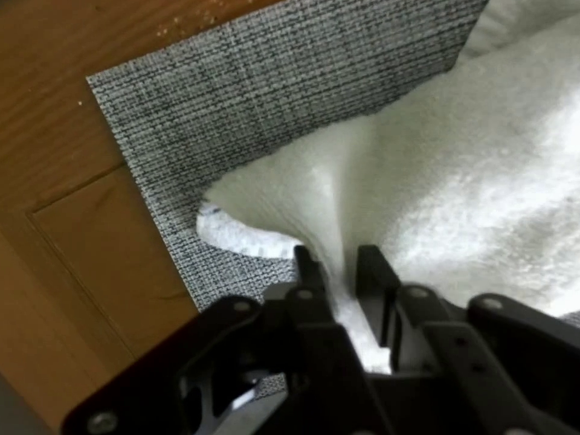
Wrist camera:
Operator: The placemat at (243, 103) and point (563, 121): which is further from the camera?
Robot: It would be the placemat at (243, 103).
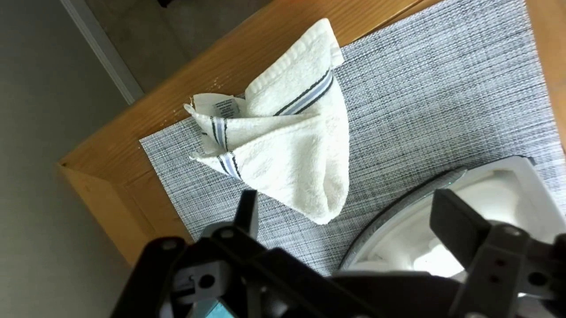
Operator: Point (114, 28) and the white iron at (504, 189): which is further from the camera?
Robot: It would be point (114, 28).
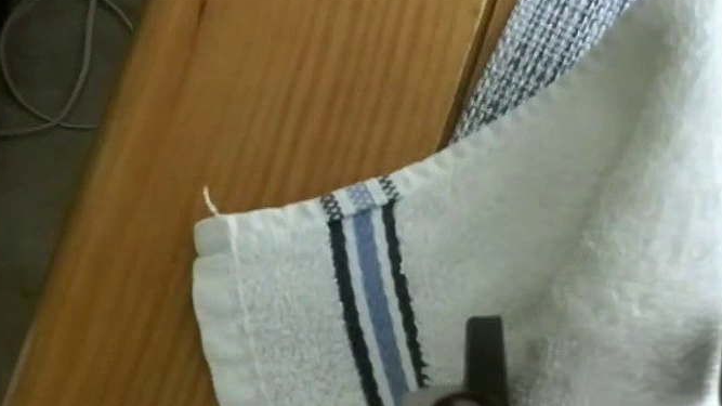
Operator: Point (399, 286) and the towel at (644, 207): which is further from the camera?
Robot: It would be point (399, 286).
